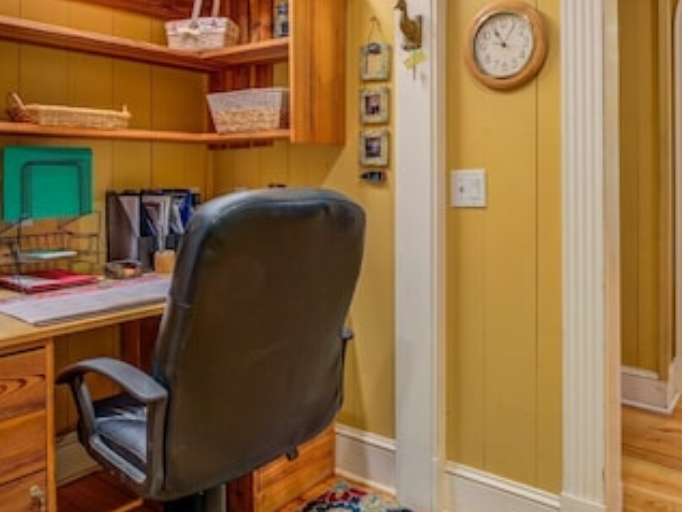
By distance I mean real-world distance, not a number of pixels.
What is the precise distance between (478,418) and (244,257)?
1188 millimetres

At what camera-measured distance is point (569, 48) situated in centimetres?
168

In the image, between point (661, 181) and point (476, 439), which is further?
point (661, 181)

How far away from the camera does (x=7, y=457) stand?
4.87 ft

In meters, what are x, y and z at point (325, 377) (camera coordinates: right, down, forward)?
(-0.03, 0.31, 1.51)

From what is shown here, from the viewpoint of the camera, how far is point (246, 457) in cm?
136

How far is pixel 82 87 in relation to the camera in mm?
2433

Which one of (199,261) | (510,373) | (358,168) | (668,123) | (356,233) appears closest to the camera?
(199,261)

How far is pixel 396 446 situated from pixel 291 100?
1.33m

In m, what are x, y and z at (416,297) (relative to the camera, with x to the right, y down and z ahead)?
(0.27, 0.14, 2.01)

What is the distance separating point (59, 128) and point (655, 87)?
2717 millimetres

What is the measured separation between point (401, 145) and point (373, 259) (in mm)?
464

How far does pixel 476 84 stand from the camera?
1913 mm

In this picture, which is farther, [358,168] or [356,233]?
[358,168]

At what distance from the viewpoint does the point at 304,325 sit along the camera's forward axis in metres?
1.36

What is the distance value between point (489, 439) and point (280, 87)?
5.31ft

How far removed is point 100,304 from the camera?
1.81m

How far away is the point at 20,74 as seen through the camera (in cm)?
226

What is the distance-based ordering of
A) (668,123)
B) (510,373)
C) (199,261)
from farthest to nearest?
(668,123), (510,373), (199,261)

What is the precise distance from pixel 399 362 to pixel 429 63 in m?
1.05

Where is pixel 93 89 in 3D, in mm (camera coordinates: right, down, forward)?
(-1008, -694, 2470)

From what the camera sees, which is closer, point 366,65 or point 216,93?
point 366,65

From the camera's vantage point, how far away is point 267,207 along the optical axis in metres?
1.18
